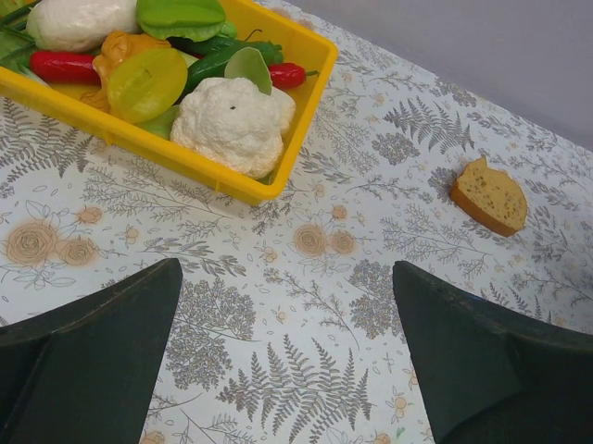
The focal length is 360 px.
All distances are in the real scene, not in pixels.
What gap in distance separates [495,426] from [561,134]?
29.00 inches

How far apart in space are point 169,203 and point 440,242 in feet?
1.11

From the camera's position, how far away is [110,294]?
0.10 m

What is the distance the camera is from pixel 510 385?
0.07 meters

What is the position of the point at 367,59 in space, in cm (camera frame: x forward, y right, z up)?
(56.1, 12.1, 25.8)

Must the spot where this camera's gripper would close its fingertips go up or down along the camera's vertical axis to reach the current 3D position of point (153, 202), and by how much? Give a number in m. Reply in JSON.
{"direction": "up", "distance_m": 0.043}

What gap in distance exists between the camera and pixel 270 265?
39.5 centimetres

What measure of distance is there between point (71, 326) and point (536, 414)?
0.310ft

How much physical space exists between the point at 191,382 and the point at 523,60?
645 mm

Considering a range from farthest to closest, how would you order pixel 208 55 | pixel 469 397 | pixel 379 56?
pixel 379 56, pixel 208 55, pixel 469 397

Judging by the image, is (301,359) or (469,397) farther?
(301,359)

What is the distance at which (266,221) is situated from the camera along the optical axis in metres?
0.41

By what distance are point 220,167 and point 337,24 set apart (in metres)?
0.38

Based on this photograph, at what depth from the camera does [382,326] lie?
1.331 ft

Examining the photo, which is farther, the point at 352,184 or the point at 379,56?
the point at 379,56

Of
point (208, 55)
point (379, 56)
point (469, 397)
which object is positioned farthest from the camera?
point (379, 56)

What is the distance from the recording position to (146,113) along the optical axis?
0.34 m

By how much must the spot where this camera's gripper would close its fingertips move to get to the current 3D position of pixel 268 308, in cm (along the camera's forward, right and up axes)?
(22.8, -2.0, -6.8)

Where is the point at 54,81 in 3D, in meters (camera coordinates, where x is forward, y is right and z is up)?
(0.386, -0.253, 0.155)

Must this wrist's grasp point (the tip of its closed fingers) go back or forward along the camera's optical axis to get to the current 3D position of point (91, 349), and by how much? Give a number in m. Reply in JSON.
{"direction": "back", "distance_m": 0.066}

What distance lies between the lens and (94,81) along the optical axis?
39.5cm

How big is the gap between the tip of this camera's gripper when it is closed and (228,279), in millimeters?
239

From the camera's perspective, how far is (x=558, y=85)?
57.4 centimetres

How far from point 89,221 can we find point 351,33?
0.48 metres

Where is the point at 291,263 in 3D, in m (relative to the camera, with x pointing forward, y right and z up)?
(0.403, 0.002, -0.042)

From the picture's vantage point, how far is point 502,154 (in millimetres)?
569

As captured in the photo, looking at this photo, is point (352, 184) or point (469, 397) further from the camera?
point (352, 184)
